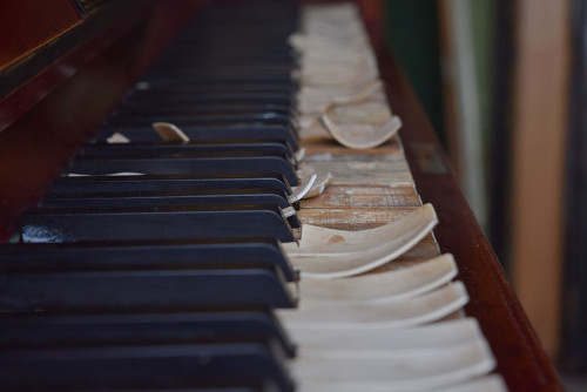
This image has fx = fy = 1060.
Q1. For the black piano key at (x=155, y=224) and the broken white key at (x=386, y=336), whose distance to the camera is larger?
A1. Looks like the black piano key.

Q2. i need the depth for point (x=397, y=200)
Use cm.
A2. Depth: 38.7 cm.

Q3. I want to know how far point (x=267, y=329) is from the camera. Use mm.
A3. 288 mm from the camera.

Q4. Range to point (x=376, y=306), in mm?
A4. Point (x=376, y=306) sits about 309 mm away.

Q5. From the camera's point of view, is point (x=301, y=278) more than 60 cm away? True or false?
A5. false

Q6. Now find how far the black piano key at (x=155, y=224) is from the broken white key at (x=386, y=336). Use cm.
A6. Close to 9.6 cm.

